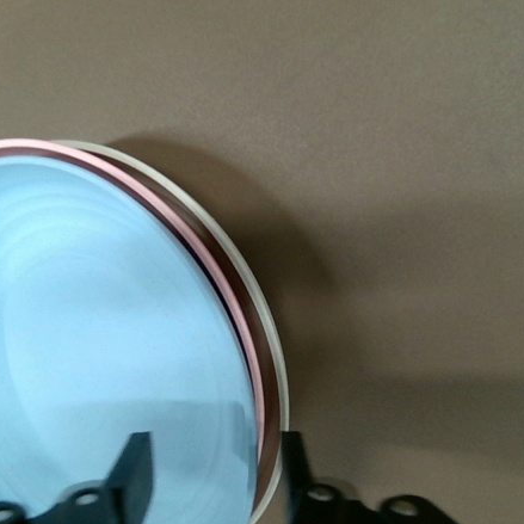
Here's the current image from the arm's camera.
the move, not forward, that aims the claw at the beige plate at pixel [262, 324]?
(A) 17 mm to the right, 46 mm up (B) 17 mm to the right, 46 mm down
A
